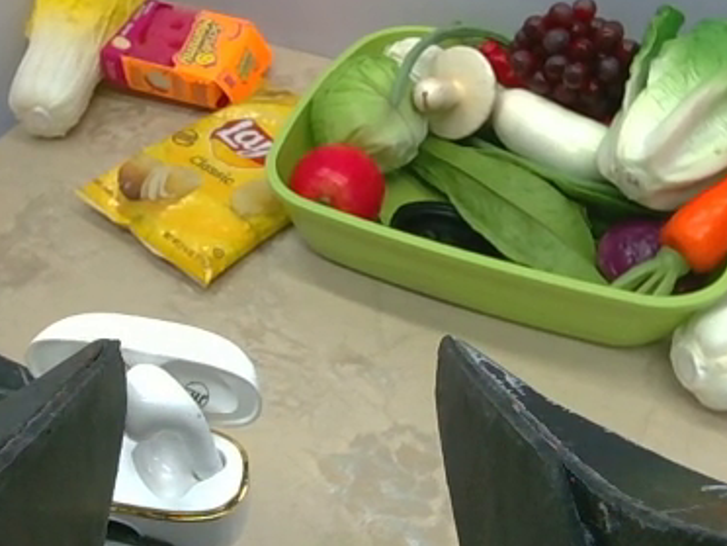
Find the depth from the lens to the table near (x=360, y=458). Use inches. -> 20.4
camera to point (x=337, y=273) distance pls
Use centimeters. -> 63.3
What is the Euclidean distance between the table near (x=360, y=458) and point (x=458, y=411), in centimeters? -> 39.9
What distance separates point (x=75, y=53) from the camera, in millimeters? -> 755
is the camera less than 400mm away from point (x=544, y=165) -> nope
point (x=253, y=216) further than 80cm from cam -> nope
